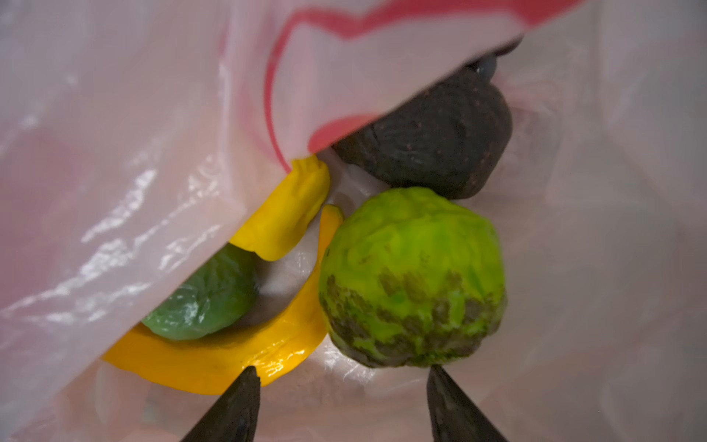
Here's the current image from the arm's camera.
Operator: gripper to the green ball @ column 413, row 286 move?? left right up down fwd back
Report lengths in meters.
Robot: 0.024 m right, 0.040 m up and 0.000 m forward from the fingertips.
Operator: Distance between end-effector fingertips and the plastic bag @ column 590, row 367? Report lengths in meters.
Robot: About 0.131 m.
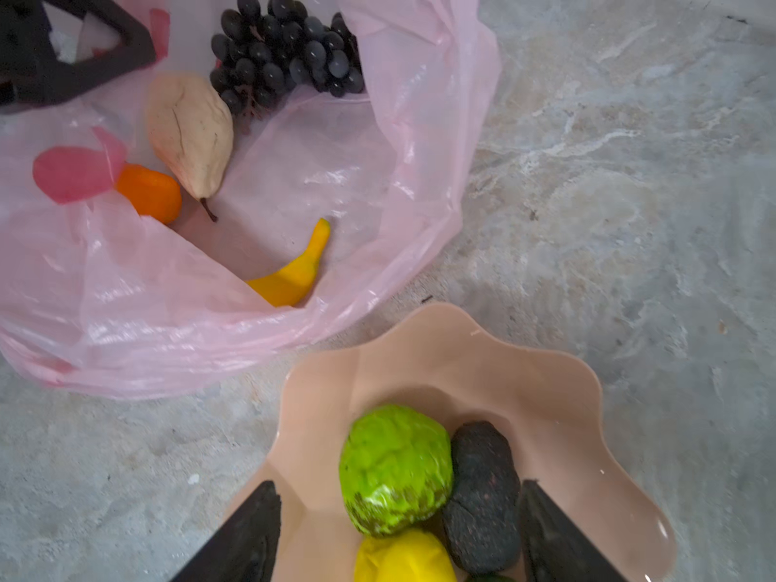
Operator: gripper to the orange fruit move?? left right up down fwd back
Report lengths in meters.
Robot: 0.198 m left, 0.052 m up and 0.220 m forward from the fingertips.
